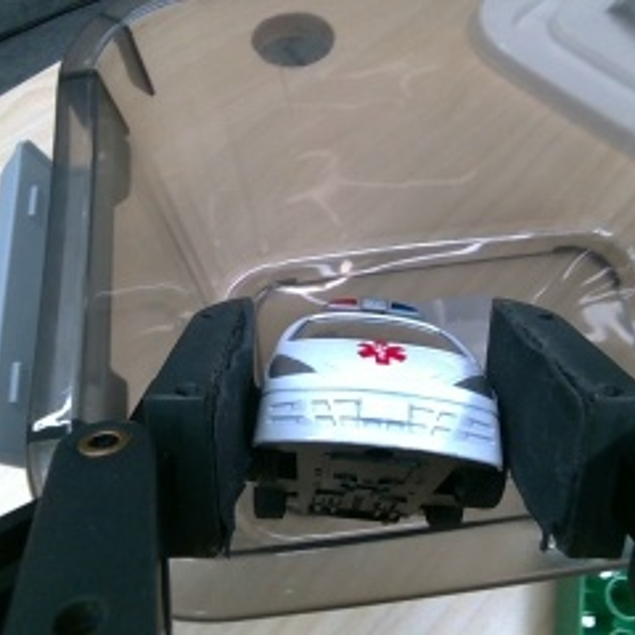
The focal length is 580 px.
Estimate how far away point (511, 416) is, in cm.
9.4
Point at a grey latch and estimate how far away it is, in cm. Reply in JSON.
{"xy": [11, 284], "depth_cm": 14.2}
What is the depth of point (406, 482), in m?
0.096
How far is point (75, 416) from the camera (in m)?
0.107
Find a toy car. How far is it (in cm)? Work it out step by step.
Location: (379, 437)
Edge pixels: (261, 406), (497, 416)
Span in pixels = sqrt((497 - 261)^2 + (416 - 406)^2) = 236 px
Actual span ≈ 3.9 cm
Depth = focal length * actual span / span in pixels = 580 * 3.9 / 236 = 9.6 cm
